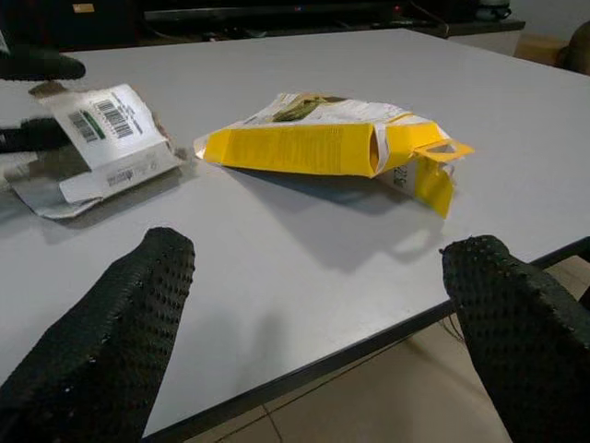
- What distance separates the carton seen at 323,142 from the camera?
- about 9.8 inches
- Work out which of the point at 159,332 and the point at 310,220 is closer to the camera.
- the point at 159,332
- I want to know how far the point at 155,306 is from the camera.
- about 3.0 inches
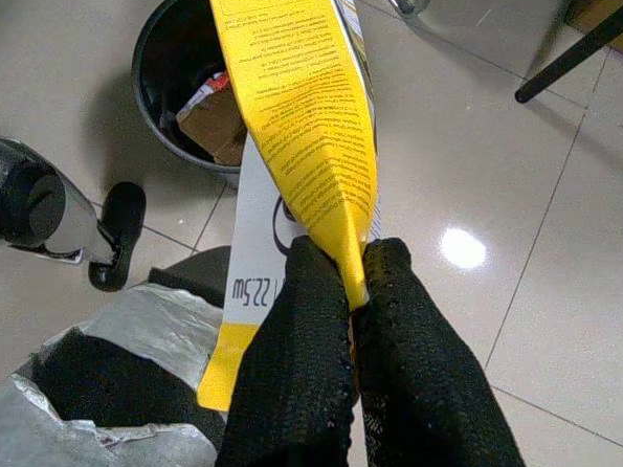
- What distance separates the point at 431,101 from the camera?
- about 30.1 inches
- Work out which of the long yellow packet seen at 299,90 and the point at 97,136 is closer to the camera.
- the long yellow packet seen at 299,90
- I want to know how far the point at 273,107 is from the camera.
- about 4.7 inches
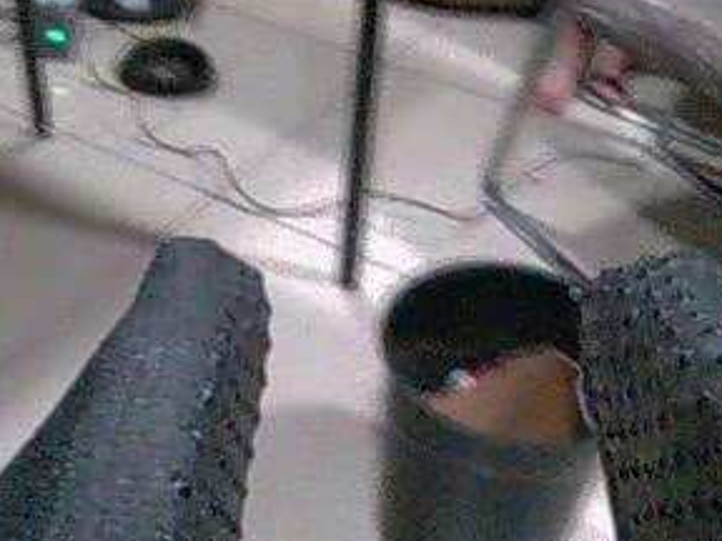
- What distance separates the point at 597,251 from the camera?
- about 57.8 inches
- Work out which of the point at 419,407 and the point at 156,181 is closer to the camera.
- the point at 419,407
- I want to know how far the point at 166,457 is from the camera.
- about 2.7 inches
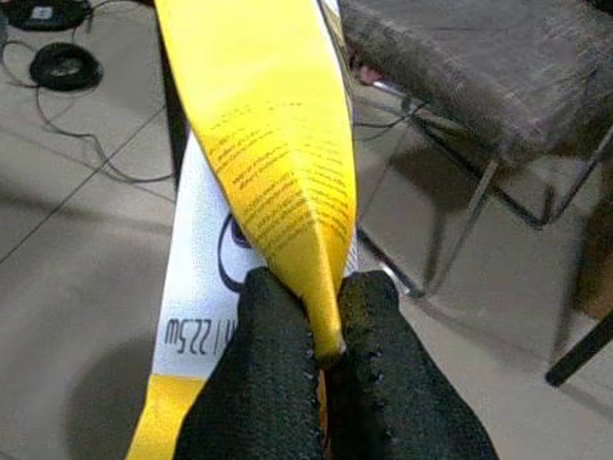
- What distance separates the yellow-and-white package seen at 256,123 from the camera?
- about 4.0 inches
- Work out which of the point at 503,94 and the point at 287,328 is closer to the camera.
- the point at 287,328
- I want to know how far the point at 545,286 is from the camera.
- about 42.1 inches
